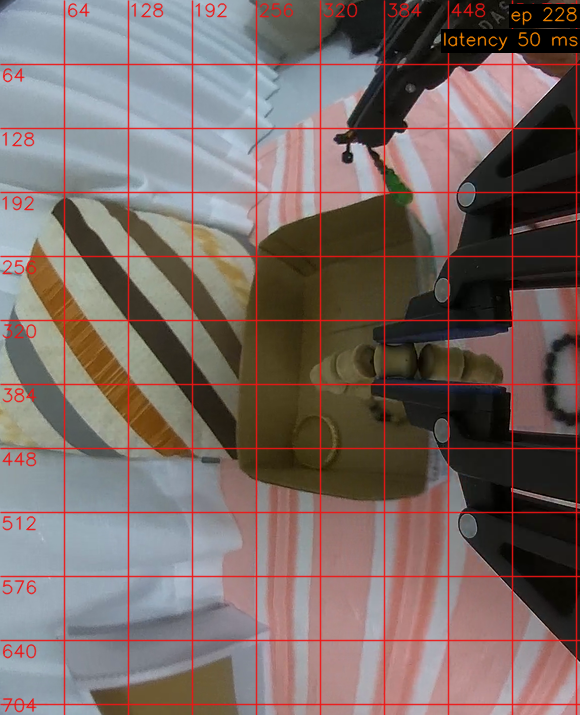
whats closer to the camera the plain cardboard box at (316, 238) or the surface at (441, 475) It's the surface at (441, 475).
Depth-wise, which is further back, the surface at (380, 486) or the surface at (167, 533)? The surface at (167, 533) is the more distant one.
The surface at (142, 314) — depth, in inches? I'd estimate 14.5 inches.
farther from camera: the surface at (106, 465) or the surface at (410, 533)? The surface at (106, 465) is more distant.
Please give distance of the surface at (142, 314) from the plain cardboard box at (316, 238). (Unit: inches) Straight line: 9.4 inches.
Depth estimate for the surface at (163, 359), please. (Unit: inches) Estimated at 14.7 inches.
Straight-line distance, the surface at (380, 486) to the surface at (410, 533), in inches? Somewhere around 3.2 inches.
